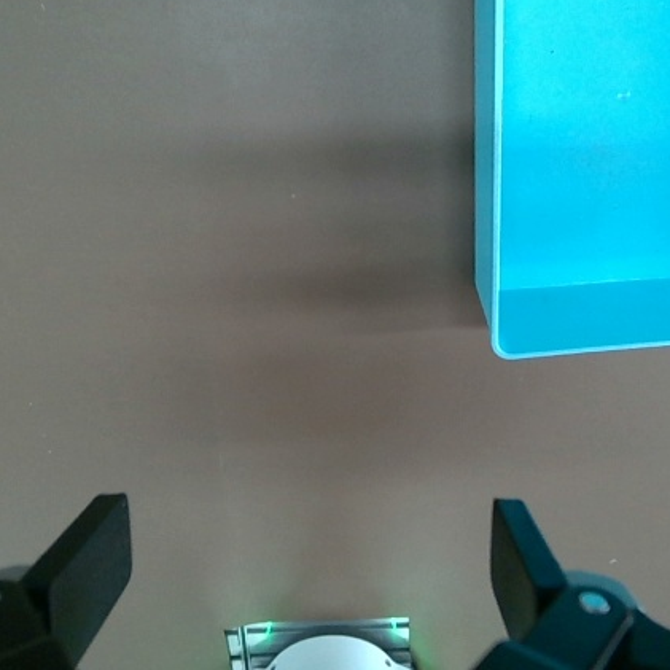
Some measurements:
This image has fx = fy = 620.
in the cam frame, jaws up or down toward the blue box at pixel (x=669, y=53)
Tell me briefly.
Up, toward the blue box at pixel (x=669, y=53).

Side of the blue box at pixel (x=669, y=53) with respect to the end effector: left or right? Tell me briefly.
Right, as far as I can tell.

Please estimate how far the blue box at pixel (x=669, y=53) lies ahead of the gripper tips along its pointing axis. Give it in mm. Tell me briefly.
Roughly 308mm ahead of the tips.

